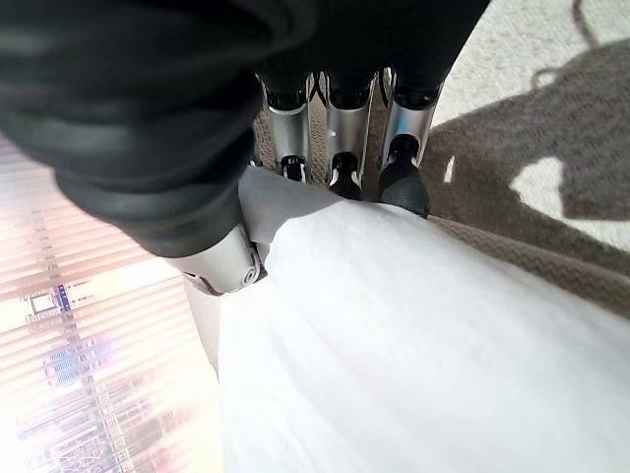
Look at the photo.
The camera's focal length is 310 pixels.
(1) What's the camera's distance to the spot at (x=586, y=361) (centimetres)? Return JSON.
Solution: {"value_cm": 7.9}
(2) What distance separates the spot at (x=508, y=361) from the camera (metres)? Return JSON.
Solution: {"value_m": 0.085}
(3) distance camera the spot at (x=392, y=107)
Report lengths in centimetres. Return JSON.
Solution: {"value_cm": 12.1}
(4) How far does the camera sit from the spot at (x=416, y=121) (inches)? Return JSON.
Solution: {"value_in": 4.7}
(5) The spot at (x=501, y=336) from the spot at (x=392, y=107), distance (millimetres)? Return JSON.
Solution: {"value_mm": 89}
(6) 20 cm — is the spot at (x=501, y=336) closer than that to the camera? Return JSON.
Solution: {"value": true}
